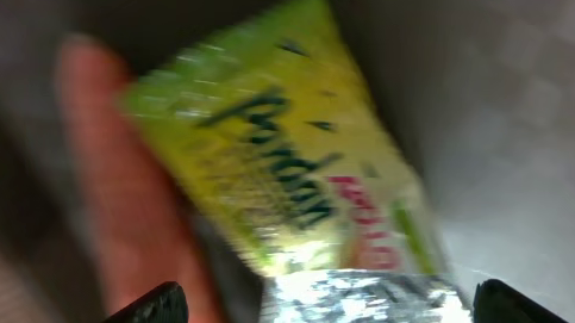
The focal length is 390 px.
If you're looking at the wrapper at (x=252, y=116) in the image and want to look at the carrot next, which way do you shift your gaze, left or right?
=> left
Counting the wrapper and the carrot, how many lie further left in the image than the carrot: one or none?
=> none
